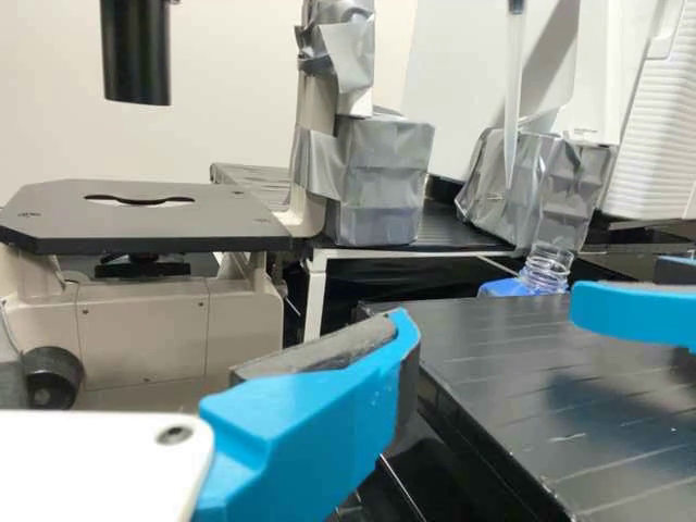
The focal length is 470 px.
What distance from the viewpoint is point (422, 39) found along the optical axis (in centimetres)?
71.8

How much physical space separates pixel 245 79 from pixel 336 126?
89.7 centimetres

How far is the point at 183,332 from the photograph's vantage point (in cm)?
37.0

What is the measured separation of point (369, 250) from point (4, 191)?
3.449 ft

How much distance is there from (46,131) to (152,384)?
0.967 meters

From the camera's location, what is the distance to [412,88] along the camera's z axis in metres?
0.739

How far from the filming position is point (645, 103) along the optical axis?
0.493 meters

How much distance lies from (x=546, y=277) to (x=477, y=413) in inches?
8.80

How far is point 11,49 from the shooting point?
1.010 m

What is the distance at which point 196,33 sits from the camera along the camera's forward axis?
111.7cm

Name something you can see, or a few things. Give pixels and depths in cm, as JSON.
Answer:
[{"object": "bottle", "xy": [543, 269], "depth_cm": 40.1}]

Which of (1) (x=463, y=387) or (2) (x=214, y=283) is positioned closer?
(1) (x=463, y=387)

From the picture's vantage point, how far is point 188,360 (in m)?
0.379

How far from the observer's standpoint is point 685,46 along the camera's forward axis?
0.468m

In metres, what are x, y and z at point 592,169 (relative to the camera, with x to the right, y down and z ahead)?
(0.245, -0.093, 0.481)

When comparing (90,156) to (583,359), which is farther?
(90,156)

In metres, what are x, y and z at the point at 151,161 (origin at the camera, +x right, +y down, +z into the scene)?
(-0.483, -0.247, 1.179)

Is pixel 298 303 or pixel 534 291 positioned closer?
pixel 534 291
